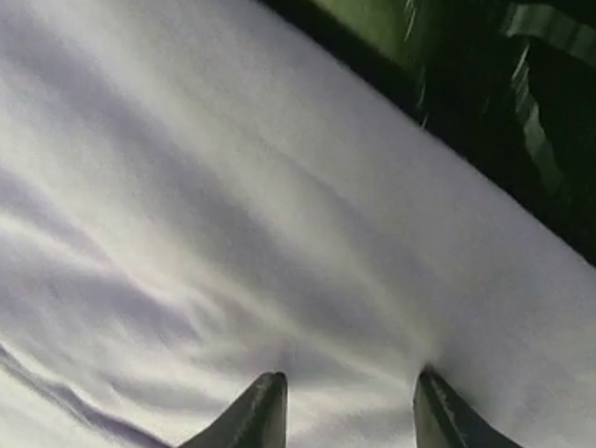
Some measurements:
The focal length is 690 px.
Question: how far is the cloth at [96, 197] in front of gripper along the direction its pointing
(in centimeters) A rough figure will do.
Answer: 2

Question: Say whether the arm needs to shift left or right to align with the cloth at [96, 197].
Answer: left

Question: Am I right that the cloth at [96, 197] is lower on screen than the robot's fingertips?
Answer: no

